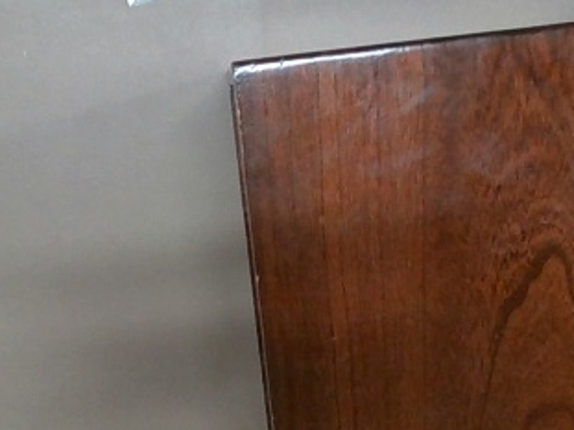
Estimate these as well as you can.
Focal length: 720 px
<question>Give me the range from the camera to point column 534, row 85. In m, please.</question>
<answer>Seen from the camera, point column 534, row 85 lies at a depth of 0.377 m.</answer>
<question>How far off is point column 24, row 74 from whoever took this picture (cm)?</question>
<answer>Relative to the camera, point column 24, row 74 sits at a depth of 54.4 cm.</answer>
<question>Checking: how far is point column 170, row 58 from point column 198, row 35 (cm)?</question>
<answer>As the crow flies, point column 170, row 58 to point column 198, row 35 is 2.8 cm.</answer>
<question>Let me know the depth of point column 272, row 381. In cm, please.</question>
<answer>Point column 272, row 381 is at a depth of 38.8 cm.</answer>
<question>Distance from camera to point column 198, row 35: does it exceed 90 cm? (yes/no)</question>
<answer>no</answer>
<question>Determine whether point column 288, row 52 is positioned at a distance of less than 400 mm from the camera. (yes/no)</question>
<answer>no</answer>
